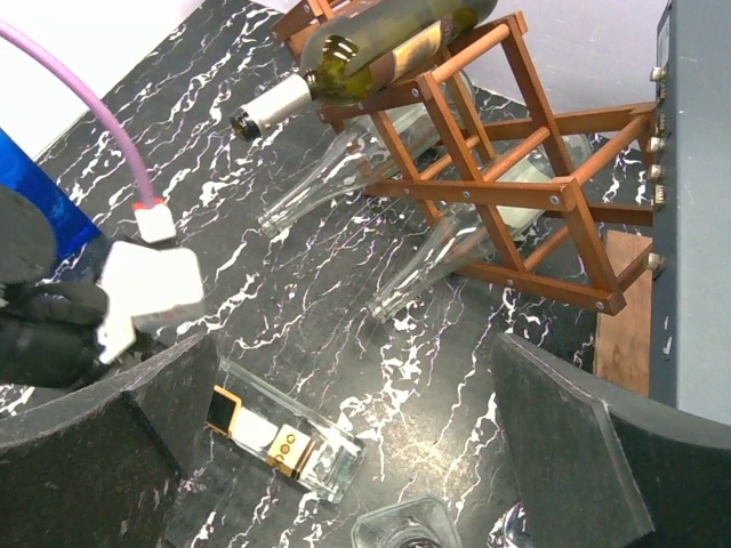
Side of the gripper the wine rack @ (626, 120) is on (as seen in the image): right
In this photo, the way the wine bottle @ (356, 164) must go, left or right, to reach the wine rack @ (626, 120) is right.
